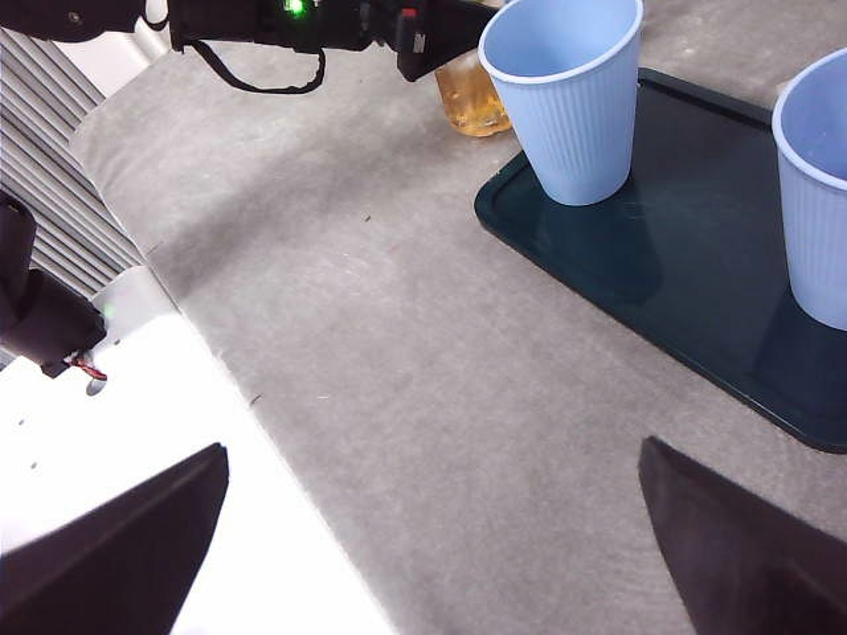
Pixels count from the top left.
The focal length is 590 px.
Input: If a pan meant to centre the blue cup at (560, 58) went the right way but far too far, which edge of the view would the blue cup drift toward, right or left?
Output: left
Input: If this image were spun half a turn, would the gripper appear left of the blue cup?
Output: no
